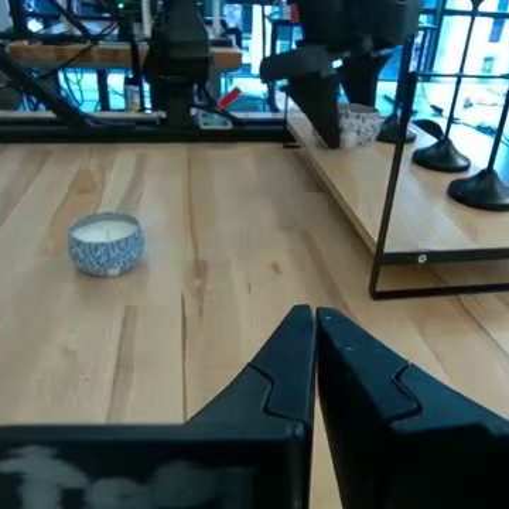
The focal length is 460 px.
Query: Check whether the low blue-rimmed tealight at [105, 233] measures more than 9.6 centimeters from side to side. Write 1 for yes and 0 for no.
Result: 0
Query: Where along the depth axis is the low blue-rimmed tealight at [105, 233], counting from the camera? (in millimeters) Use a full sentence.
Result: From the lens, the low blue-rimmed tealight at [105, 233] is about 400 millimeters away.
